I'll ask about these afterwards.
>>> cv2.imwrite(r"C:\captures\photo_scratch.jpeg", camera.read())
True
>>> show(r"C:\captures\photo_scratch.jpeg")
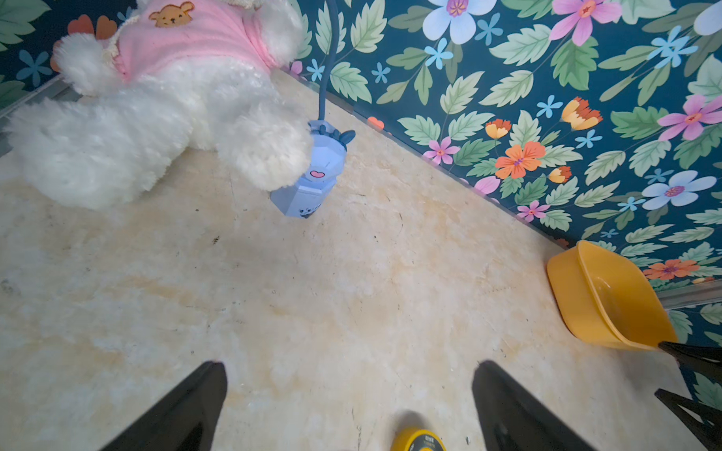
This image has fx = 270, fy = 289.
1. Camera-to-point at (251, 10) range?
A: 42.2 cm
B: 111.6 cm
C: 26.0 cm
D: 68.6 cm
C
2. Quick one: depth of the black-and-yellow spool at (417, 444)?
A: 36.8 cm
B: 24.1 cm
B
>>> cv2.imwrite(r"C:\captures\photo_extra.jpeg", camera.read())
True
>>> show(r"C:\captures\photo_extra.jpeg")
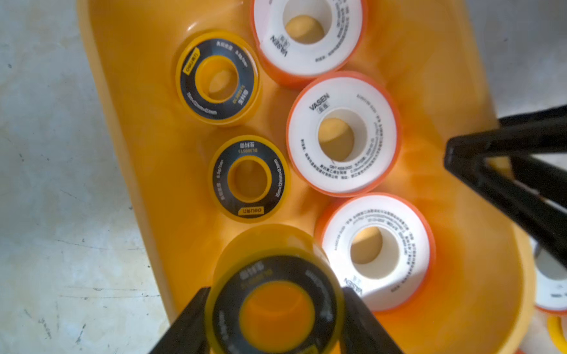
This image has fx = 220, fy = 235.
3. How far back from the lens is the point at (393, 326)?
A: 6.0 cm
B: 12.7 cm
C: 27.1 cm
B
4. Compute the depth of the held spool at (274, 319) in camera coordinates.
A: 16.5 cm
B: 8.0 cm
B
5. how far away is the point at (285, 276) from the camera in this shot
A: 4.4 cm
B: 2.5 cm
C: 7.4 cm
C
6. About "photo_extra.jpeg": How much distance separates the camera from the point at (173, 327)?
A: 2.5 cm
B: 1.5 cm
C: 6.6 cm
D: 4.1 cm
C
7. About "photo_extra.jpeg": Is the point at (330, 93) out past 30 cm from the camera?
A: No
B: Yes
A
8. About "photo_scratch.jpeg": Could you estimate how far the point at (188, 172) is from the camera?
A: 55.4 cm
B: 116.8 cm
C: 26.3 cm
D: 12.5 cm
C
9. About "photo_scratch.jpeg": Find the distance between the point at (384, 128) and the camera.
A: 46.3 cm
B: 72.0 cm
A
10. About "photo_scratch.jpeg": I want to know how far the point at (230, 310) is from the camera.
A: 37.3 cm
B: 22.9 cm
B
